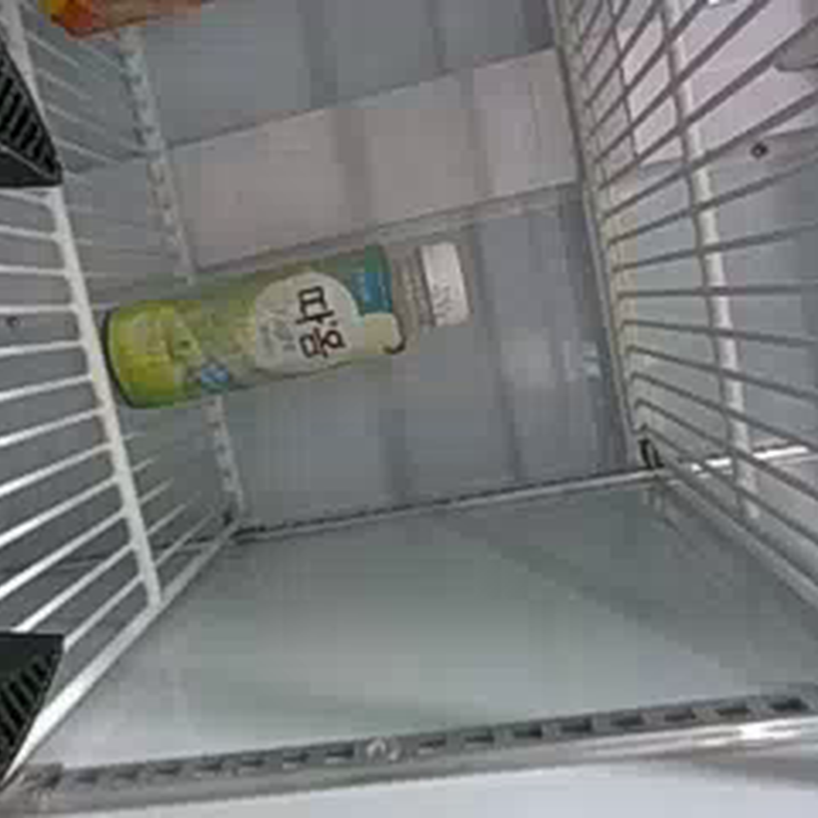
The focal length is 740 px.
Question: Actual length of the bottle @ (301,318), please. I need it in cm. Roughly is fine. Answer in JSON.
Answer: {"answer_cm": 17}

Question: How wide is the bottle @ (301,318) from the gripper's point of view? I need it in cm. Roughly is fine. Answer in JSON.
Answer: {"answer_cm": 5}

